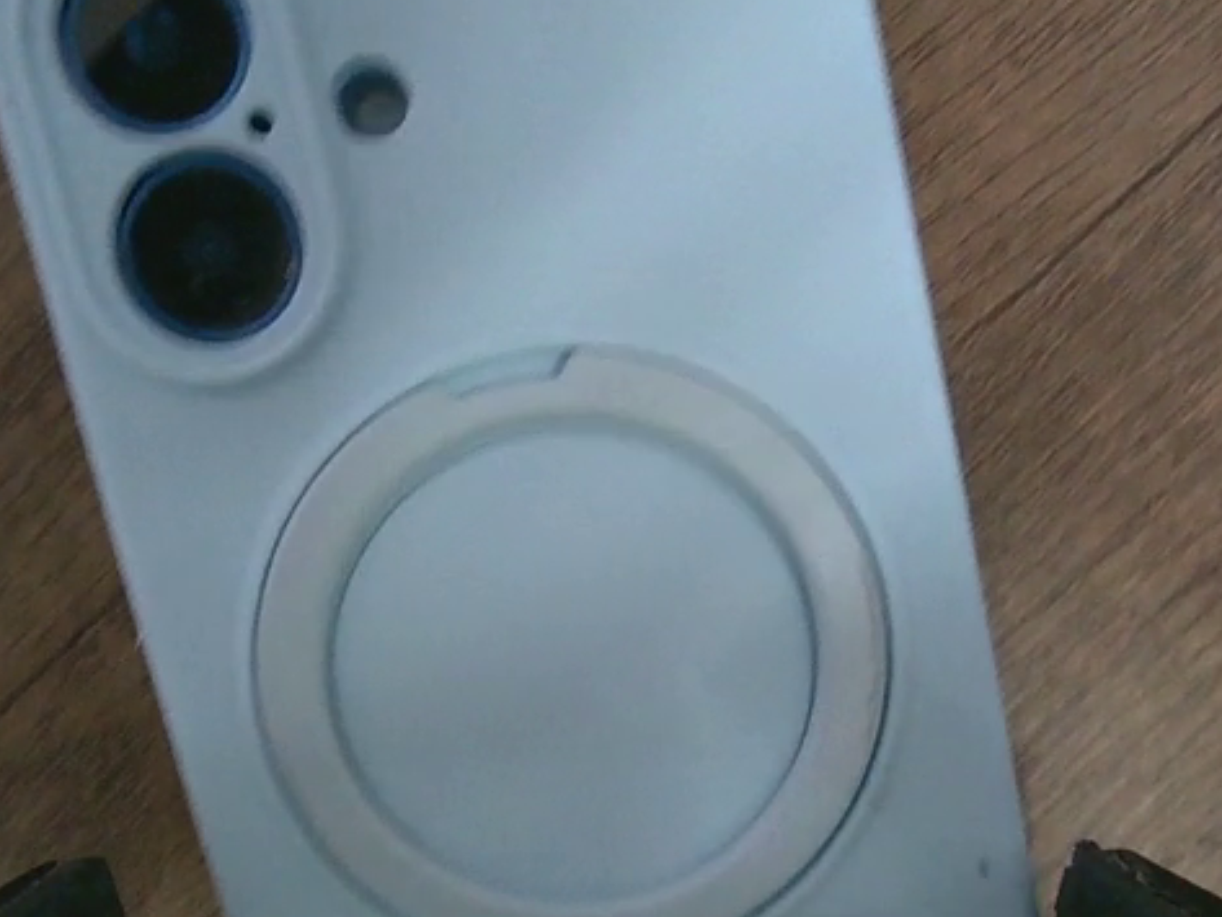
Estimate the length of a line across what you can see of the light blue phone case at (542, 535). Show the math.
Real size: about 7.5 cm
Edges: (136, 609), (957, 460)
Apparent size = sqrt((957 - 136)^2 + (609 - 460)^2) = 834 px
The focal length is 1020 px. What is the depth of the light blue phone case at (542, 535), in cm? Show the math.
Depth = focal length * real size / apparent size = 1020 * 7.5 / 834 = 9.2 cm
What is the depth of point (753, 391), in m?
0.089
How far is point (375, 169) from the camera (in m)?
0.086
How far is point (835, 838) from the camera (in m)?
0.093
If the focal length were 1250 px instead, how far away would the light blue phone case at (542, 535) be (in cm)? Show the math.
Depth = focal length * real size / apparent size = 1250 * 7.5 / 834 = 11.2 cm
